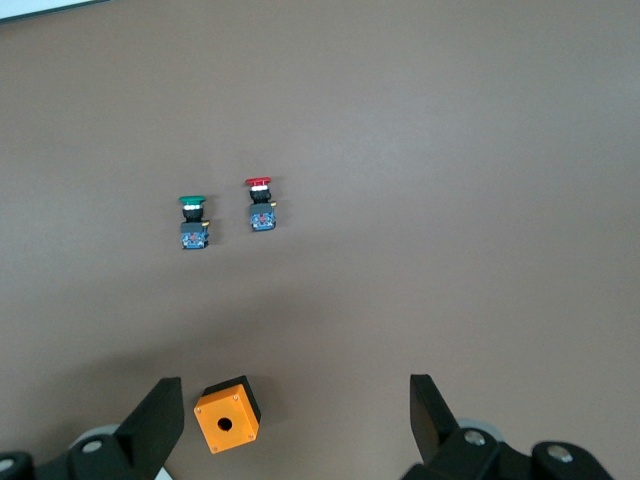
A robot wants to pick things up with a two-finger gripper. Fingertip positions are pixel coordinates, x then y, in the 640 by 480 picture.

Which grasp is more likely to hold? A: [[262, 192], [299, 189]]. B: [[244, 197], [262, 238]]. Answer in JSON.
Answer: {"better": "B", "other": "finger_hits_object"}

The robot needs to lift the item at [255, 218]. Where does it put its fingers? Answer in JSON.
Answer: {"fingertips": [[245, 205], [282, 202]]}

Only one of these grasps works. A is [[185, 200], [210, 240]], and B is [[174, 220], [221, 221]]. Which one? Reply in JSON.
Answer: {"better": "B", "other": "too_narrow"}

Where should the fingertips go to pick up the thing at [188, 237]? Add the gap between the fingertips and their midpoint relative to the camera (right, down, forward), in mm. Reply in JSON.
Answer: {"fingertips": [[178, 222], [216, 221]], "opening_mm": 58, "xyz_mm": [-190, -30, 588]}

